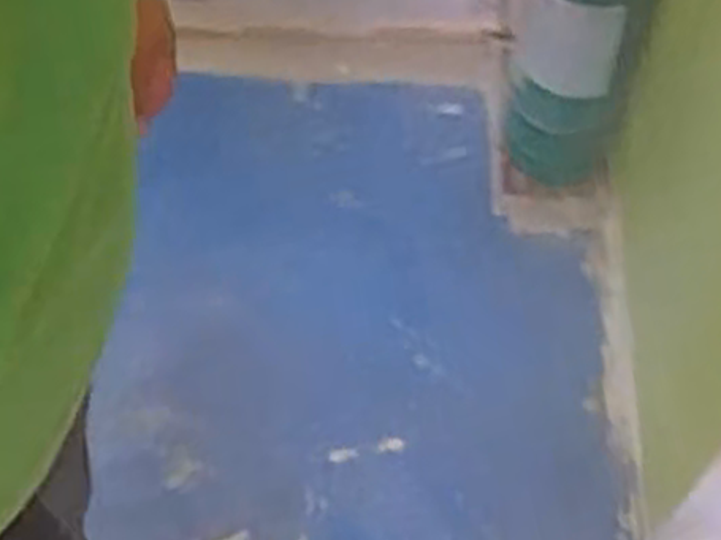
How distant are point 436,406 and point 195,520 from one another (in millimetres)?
303

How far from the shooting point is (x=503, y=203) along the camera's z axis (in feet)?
4.91

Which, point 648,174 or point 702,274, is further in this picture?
point 648,174

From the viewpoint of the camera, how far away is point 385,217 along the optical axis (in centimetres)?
153.4

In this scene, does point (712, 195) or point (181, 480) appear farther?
point (181, 480)

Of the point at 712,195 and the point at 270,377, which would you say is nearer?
the point at 712,195

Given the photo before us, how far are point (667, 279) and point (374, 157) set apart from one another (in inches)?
17.98

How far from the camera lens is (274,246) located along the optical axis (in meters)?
1.50

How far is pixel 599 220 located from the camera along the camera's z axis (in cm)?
150.4

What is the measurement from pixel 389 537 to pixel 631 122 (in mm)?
542

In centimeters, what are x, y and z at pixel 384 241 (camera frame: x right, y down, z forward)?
(3.1, -3.6, 152.0)

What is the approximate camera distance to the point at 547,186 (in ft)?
5.09

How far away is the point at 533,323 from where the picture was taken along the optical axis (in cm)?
145.6

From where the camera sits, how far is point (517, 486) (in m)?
1.34

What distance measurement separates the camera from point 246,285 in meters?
1.48

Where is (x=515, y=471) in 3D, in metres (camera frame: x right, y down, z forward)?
(0.176, 0.227, 1.355)

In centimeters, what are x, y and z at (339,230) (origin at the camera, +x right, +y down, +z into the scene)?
(-2.5, -5.0, 152.2)

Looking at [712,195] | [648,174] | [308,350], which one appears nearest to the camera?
[712,195]

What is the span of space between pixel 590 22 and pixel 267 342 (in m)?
0.53

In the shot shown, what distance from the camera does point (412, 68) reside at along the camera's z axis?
1601 mm

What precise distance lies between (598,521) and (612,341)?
0.724ft

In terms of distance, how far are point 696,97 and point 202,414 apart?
0.65 metres

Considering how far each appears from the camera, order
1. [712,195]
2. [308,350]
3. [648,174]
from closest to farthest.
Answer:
[712,195] < [648,174] < [308,350]
